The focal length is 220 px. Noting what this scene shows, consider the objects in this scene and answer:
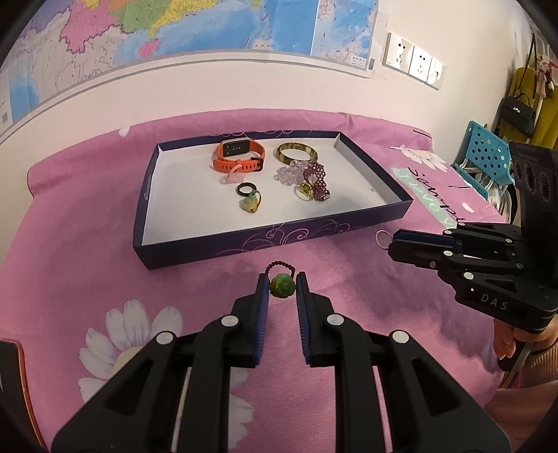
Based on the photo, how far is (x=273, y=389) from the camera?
11.1cm

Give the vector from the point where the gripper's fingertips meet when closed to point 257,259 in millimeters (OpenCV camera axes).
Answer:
(-20, -5, 53)

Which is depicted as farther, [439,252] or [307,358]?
[439,252]

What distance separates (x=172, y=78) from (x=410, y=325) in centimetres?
45.0

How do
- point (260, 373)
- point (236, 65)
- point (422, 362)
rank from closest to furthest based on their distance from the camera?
point (422, 362) < point (260, 373) < point (236, 65)

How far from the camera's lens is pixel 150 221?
0.186 metres

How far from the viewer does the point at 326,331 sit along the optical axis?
0.075 meters

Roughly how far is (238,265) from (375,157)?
31.4 centimetres

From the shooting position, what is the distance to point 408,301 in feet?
0.546

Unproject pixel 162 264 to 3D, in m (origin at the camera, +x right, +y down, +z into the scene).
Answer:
(-0.100, 0.033, 0.160)

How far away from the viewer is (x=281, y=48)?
27.5 centimetres

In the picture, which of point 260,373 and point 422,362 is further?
point 260,373

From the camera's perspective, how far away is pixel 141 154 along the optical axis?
0.294m

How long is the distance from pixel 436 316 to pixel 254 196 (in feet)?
0.766

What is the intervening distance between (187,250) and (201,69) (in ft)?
0.975

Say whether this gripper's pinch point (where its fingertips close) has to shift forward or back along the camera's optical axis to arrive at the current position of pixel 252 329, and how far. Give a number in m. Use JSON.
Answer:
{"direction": "back", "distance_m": 0.054}

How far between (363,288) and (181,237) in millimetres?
172

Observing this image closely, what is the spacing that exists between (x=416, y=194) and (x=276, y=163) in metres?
0.228

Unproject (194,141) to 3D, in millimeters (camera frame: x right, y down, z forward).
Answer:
(-123, -119, 269)

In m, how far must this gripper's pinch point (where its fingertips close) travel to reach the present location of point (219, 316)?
0.057

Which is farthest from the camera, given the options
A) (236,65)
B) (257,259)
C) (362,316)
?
(236,65)

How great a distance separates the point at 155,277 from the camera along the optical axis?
15.5cm

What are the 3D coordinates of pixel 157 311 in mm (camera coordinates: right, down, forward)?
(-95, 66, 136)

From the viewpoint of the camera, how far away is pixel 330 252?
7.79 inches

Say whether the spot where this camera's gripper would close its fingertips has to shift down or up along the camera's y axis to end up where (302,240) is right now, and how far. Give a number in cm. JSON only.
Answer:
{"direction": "up", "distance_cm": 2.1}

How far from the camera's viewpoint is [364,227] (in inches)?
8.93

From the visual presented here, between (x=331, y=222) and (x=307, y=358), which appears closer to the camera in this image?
(x=307, y=358)
